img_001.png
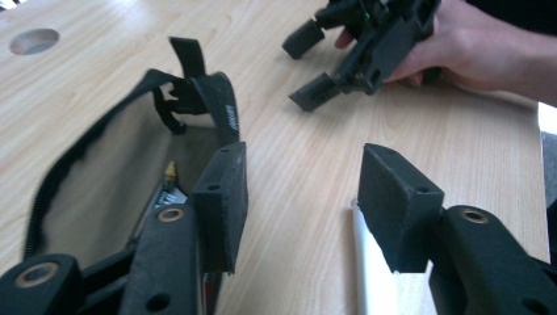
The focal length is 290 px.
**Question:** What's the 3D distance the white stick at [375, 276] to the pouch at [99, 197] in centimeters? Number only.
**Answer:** 16.8

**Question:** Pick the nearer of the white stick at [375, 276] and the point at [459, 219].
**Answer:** point at [459, 219]

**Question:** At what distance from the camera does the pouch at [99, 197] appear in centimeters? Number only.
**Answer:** 16.6

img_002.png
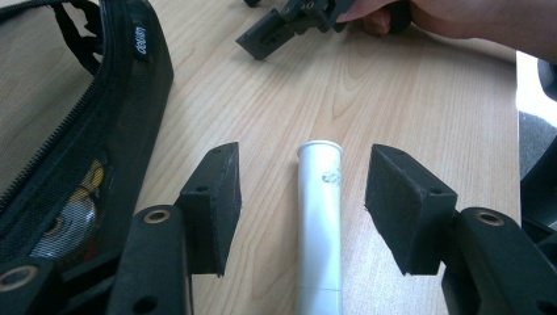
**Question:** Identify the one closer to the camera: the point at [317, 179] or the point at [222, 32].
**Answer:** point at [317, 179]

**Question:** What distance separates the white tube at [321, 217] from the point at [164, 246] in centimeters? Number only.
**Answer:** 9.3

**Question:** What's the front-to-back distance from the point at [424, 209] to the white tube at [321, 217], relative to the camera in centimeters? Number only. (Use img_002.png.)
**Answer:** 6.8

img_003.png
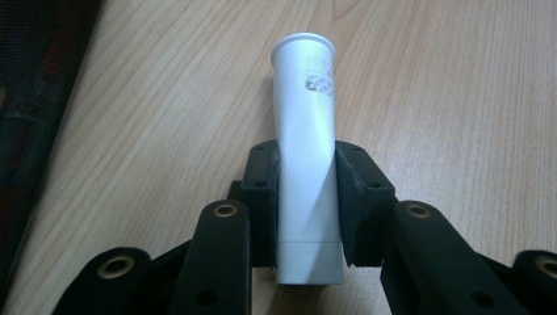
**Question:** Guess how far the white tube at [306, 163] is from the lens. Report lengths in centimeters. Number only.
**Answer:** 8.7

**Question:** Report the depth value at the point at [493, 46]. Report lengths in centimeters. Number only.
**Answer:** 14.6

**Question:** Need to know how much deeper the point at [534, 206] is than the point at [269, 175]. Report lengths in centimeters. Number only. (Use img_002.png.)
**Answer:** 16.8

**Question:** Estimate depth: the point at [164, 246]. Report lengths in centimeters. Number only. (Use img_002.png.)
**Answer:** 6.1

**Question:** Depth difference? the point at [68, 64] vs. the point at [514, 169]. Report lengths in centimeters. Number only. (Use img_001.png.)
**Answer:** 5.7

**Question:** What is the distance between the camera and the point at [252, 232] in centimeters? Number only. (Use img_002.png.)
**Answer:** 15.6

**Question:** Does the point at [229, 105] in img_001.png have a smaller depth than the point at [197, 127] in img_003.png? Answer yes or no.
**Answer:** No

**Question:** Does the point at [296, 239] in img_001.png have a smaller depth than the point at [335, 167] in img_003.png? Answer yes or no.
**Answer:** No

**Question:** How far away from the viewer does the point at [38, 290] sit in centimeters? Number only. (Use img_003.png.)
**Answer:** 9.3

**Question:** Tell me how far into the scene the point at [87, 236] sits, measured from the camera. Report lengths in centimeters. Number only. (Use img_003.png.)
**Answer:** 10.1

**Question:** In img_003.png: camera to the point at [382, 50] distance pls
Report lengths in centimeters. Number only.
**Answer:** 14.1

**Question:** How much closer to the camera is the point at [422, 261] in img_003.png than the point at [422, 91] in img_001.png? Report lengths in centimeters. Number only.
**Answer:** 22.9

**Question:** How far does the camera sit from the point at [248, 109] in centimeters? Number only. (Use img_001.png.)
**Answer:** 26.2

